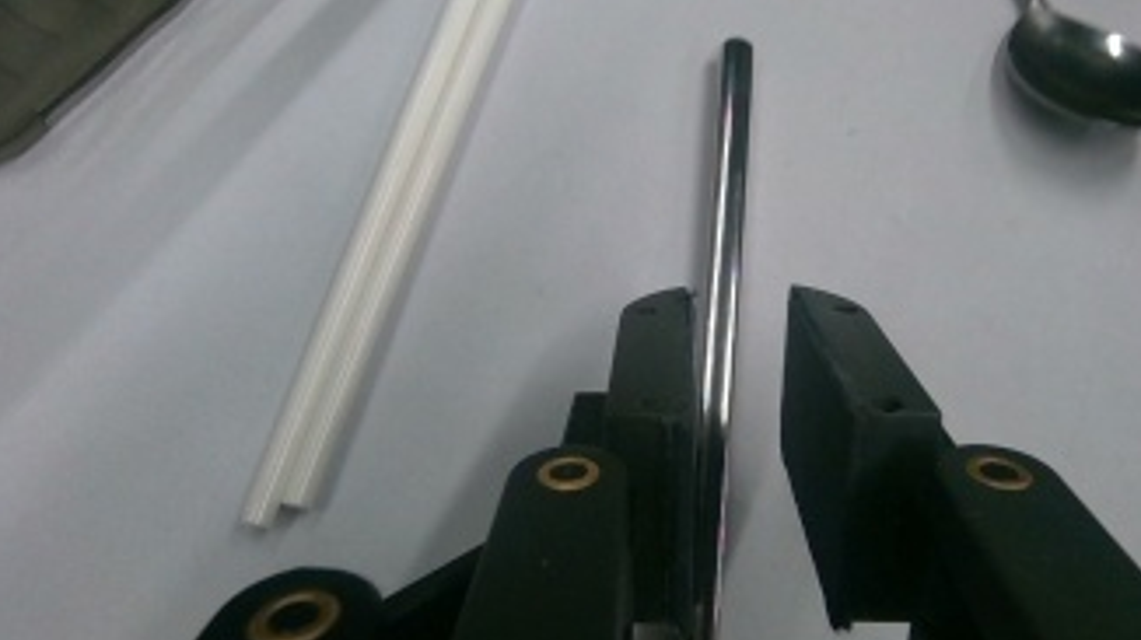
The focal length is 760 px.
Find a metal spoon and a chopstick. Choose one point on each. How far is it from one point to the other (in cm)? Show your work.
Metal spoon: pixel (1079, 68), depth ≈ 16.1 cm
Chopstick: pixel (428, 138), depth ≈ 14.1 cm
Gap across the image ≈ 13.4 cm
Depth gap = 16.1 − 14.1 = 2.0 cm
Distance = √(gap across the image² + depth gap²) = √(13.4² + 2.0²) = 13.5 cm
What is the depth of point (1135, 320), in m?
0.14
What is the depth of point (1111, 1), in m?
0.19
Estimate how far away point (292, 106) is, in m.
0.14
